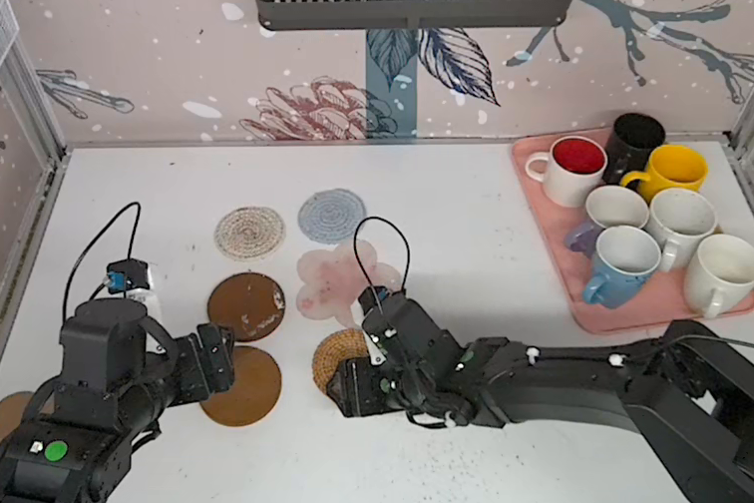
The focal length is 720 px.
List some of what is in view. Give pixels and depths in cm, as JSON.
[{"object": "blue woven round coaster", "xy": [330, 215], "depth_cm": 112.6}, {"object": "beige woven round coaster", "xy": [247, 231], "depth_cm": 111.0}, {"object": "black mug", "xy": [631, 142], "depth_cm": 109.7}, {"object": "white mug", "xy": [678, 217], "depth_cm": 104.9}, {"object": "small white cup", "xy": [609, 205], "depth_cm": 104.7}, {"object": "white mug red inside", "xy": [572, 165], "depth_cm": 111.4}]
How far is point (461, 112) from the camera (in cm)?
123.7
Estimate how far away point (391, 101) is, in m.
1.224
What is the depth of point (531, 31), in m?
1.120
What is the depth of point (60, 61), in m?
1.146
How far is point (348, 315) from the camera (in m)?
1.018
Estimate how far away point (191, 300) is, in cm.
103.7
